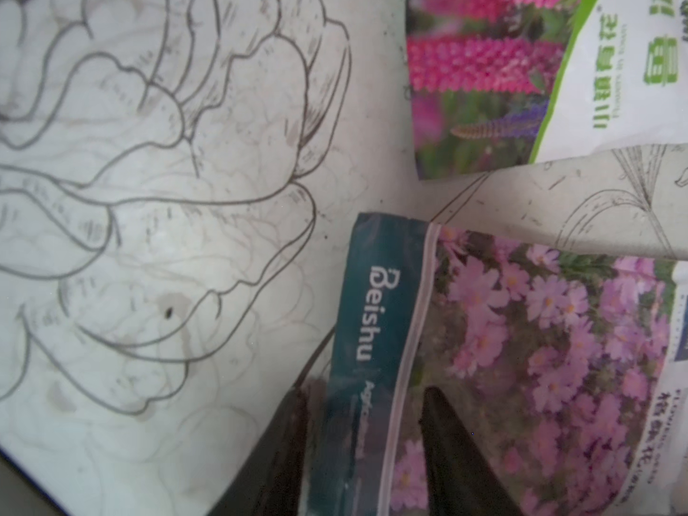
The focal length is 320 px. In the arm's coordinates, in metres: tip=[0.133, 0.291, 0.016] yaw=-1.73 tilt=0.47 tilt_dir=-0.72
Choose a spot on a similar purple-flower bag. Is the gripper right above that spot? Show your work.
Similar purple-flower bag: at (532, 366)
Spot straight below the gripper: (363, 402)
Gap right in the image ~ 0.059 m
Gap up in the image ~ 0.005 m
Image right, in the arm's axes = (cos(yaw), sin(yaw)) = (cos(-1.73), sin(-1.73)) = (-0.159, -0.987)
Image up, in the arm's axes = (-sin(yaw), cos(yaw)) = (0.987, -0.159)
Move = gap right * image right + gap up * image up = 0.059 * (-0.159, -0.987) + 0.005 * (0.987, -0.159) = (-0.004, -0.059) m
Goal = tip + move = (0.133, 0.291) + (-0.004, -0.059) = (0.129, 0.232) m
Length of the move = sqrt((-0.004)**2 + (-0.059)**2) = 0.059 m
Lined up (within 0.02 m)? 0.059 >= 0.02, so no
